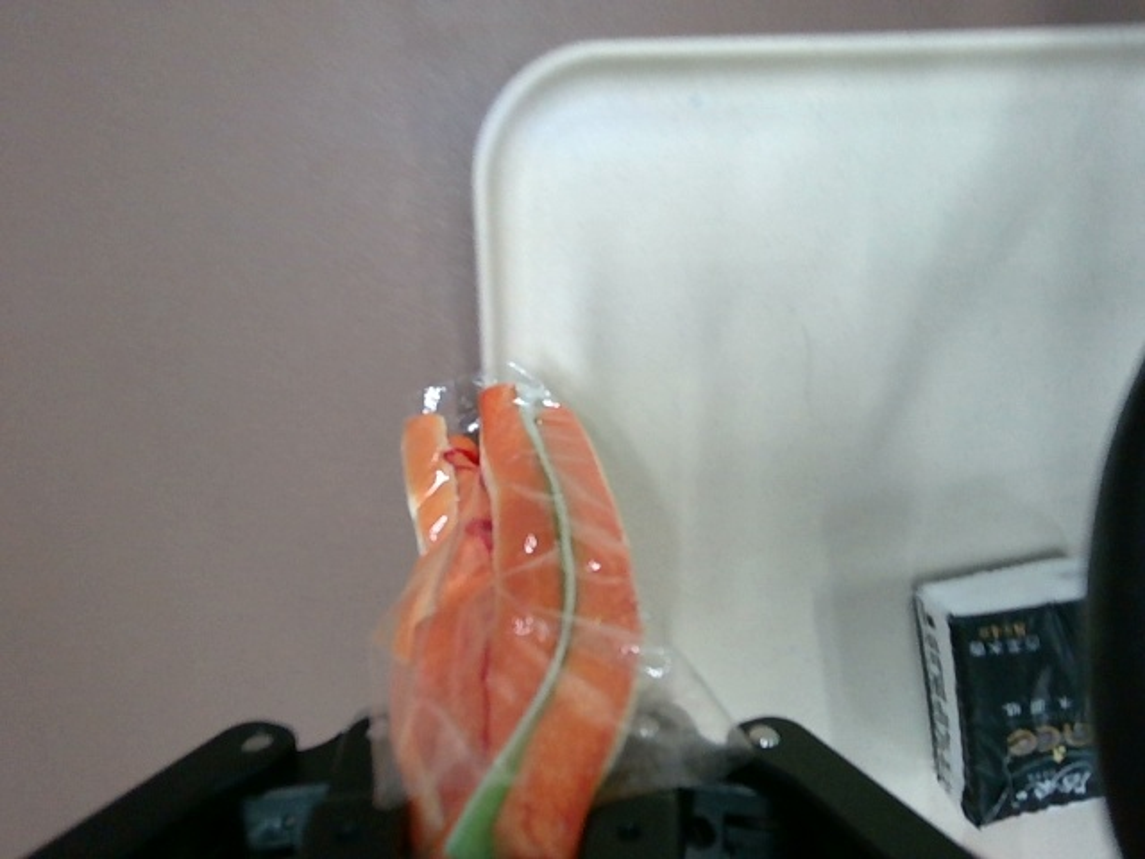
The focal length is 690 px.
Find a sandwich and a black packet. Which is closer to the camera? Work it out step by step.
Sandwich: pixel (516, 609), depth ≈ 11.1 cm
Black packet: pixel (1000, 689), depth ≈ 19.0 cm
Compare the depths: 11.1 < 19.0
Closer to the camera: sandwich
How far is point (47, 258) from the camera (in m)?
0.198
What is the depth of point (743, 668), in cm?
22.1
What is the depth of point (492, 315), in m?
0.194
